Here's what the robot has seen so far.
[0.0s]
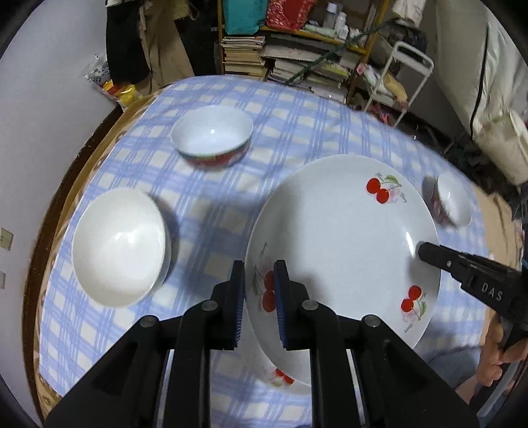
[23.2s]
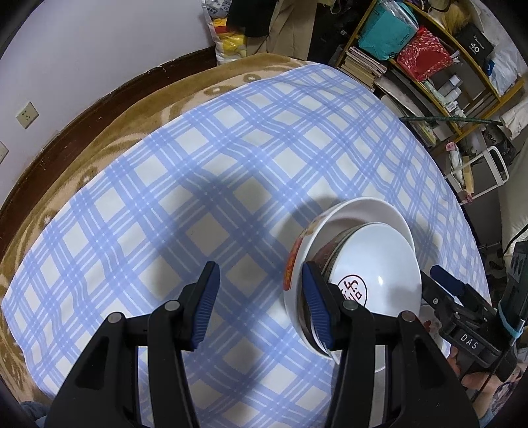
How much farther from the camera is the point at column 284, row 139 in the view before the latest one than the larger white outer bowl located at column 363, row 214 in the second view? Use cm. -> 15.4
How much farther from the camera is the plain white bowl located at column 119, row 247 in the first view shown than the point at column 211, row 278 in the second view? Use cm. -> 12.0
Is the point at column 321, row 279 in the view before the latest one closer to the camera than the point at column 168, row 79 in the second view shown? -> Yep
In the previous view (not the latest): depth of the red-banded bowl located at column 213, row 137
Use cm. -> 28.9
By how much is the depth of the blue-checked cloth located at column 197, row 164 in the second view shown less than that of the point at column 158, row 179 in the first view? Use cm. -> 6.6
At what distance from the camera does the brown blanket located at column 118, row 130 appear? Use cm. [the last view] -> 28.4
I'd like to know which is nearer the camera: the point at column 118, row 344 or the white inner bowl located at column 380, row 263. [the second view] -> point at column 118, row 344
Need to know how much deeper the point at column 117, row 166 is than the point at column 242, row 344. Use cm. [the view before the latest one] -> 9.2
